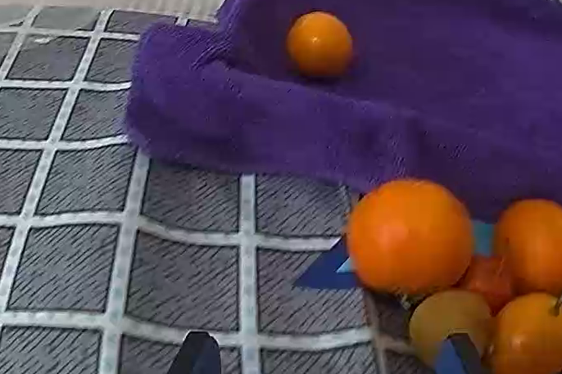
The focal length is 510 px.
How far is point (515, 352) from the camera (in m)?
0.147
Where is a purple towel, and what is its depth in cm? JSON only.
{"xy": [484, 88], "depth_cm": 27.4}
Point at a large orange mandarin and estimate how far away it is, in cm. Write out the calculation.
Pixel: (407, 232)
Edge pixels: (346, 236), (473, 236)
Size in pixels = 473 - 346 = 127 px
Actual size ≈ 4.1 cm
Distance from the camera = focal length * actual size / size in pixels = 510 * 4.1 / 127 = 16.5 cm
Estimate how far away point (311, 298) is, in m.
0.167
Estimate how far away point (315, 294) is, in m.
0.169
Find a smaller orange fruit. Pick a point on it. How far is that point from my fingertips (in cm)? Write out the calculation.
Where the fingertips would meet: at (327, 347), depth ≈ 13.1 cm
Smaller orange fruit: at (320, 44), depth ≈ 22.5 cm
Forward = object depth - fingertip depth = 22.5 - 13.1 = 9.4 cm
Right of the fingertips ≈ -0.4 cm
Down from the fingertips ≈ -11.4 cm
Straight-line distance = sqrt(forward^2 + right^2 + down^2) = sqrt(9.4^2 + (-0.4)^2 + (-11.4)^2) = 14.8 cm
